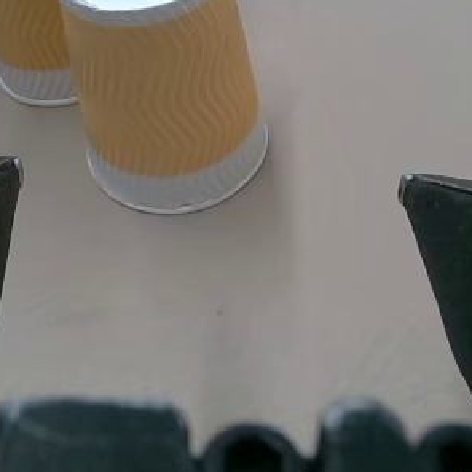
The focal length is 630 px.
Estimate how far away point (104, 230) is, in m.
0.238
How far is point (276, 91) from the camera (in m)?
0.274
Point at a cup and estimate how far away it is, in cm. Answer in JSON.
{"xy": [160, 58], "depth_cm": 18.6}
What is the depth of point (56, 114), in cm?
28.1
